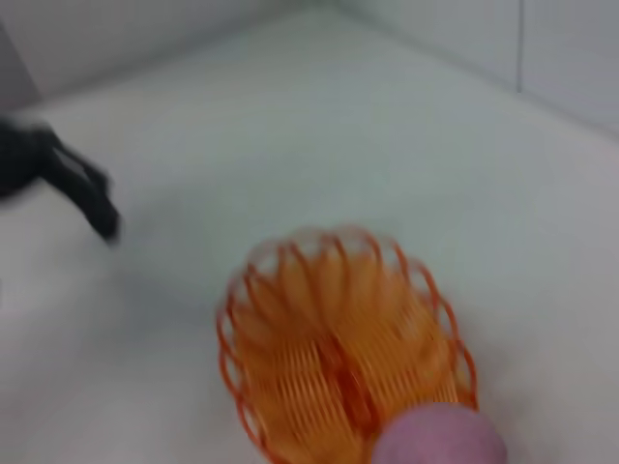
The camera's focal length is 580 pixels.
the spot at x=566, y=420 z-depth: 0.30 metres.
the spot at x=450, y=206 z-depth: 0.45 metres.
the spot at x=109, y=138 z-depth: 0.66 metres.
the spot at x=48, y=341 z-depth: 0.42 metres.
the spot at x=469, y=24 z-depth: 0.58 metres.
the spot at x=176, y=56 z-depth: 0.82 metres.
